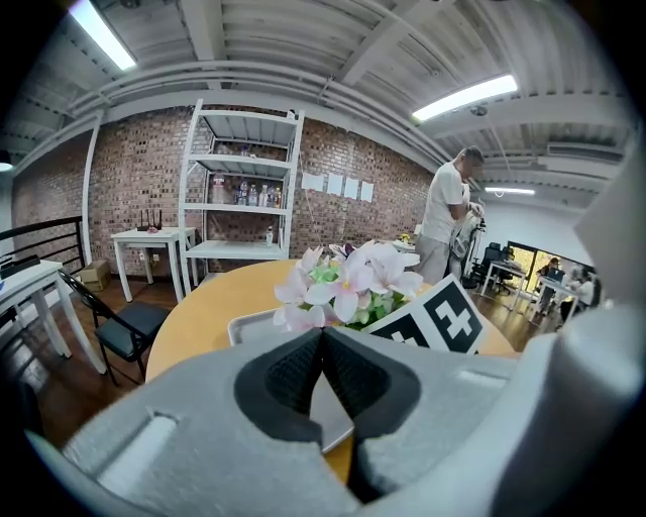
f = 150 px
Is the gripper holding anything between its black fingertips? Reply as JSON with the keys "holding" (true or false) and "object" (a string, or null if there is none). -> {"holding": false, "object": null}
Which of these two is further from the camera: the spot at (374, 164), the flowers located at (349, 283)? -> The spot at (374, 164)
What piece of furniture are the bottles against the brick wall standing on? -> a white shelving unit
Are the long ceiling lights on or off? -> on
